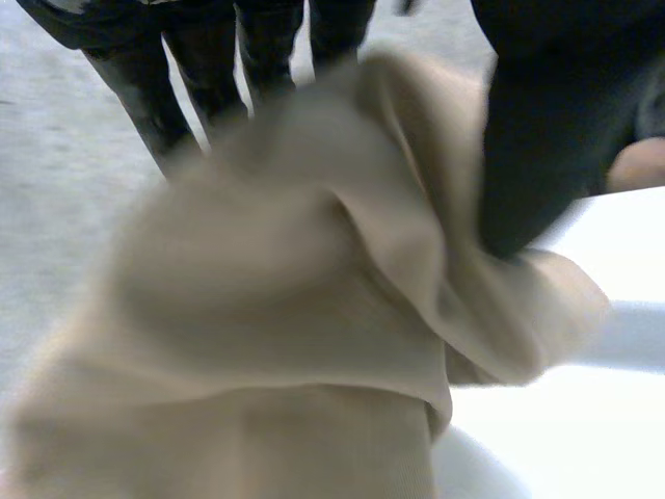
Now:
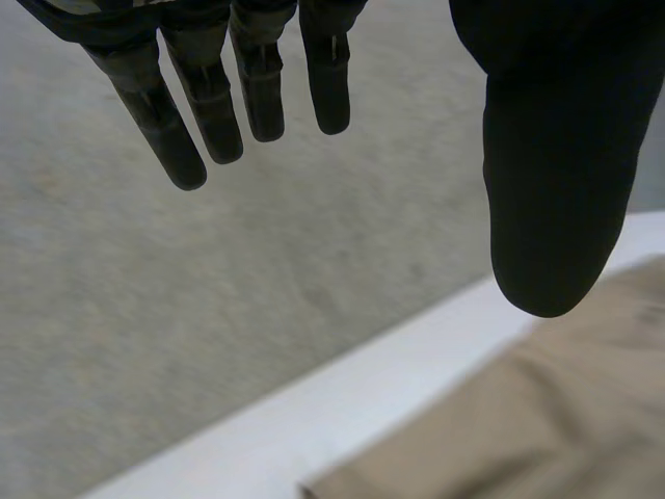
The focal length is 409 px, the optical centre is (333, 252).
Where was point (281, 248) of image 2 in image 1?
[37, 279]
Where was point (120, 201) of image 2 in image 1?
out of view
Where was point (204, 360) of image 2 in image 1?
out of view
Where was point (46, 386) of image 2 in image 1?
out of view
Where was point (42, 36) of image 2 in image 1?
out of view
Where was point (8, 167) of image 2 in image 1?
out of view
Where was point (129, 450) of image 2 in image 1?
out of view
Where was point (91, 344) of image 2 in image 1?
out of view
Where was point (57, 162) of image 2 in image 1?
out of view
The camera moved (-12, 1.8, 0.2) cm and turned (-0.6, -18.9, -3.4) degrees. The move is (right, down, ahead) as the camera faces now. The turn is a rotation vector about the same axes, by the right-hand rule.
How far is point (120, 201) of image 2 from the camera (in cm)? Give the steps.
Match in image 1: out of view, so can't triangulate
Estimated depth ≈ 56.6 cm
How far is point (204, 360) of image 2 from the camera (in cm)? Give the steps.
Match in image 1: out of view, so can't triangulate
Estimated depth ≈ 59.8 cm
